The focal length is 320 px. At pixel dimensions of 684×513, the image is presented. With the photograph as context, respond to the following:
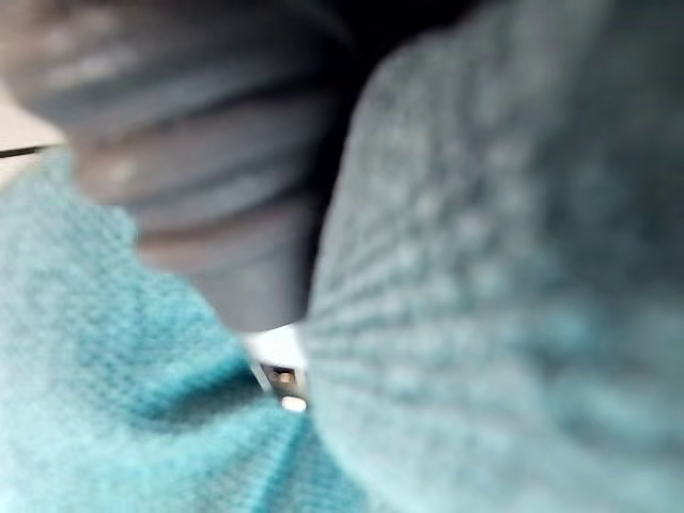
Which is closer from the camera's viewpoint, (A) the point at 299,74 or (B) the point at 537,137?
(B) the point at 537,137

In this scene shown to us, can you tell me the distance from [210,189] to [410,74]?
0.145ft

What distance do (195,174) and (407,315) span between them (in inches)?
1.90

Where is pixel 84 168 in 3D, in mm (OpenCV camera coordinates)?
(-49, -20, 65)

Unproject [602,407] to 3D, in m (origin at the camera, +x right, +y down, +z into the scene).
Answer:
(0.030, 0.016, 0.035)

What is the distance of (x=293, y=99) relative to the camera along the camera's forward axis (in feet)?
0.198

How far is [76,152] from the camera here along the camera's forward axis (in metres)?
0.066

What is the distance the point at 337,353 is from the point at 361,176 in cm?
4.2

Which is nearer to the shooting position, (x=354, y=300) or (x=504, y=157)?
(x=504, y=157)

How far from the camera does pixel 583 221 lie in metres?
0.037

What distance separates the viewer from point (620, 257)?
3.4 centimetres

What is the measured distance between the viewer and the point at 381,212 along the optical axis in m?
0.064

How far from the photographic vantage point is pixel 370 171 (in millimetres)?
67

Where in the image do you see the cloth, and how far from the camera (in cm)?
(513,322), 4.2 cm

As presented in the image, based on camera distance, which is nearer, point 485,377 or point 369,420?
point 485,377

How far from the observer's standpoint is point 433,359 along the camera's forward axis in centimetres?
5.3

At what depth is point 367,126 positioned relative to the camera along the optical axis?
0.067 metres
